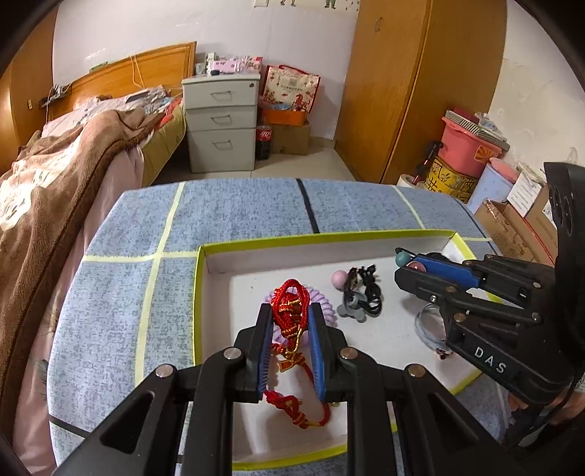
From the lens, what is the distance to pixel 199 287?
0.141 metres

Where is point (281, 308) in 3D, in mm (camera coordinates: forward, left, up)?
(114, 4, -29)

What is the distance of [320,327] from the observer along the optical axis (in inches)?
3.72

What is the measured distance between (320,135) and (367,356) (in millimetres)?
1776

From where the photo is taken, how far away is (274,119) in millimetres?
1229

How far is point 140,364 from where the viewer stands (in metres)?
0.119

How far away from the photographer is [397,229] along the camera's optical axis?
248mm

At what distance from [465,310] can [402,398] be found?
7.4cm

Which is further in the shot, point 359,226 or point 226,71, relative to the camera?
point 226,71

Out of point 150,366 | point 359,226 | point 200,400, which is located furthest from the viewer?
point 359,226

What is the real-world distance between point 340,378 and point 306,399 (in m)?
0.074

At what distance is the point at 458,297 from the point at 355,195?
204 mm

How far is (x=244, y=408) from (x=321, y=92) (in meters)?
1.728

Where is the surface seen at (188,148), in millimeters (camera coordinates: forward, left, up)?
(1064, 557, 576)

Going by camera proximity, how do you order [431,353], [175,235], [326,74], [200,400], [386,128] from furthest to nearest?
[326,74] > [386,128] > [175,235] > [431,353] > [200,400]

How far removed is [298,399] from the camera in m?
0.121

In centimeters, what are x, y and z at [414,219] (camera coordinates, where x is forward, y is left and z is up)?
(26.6, -16.7, 4.3)

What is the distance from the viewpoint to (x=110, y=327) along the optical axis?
0.129m

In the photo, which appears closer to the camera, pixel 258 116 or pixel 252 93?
pixel 252 93

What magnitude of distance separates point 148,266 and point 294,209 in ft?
0.532

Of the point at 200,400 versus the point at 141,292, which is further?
the point at 141,292

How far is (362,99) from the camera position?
1.039 meters

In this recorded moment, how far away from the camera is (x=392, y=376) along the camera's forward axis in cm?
6.6
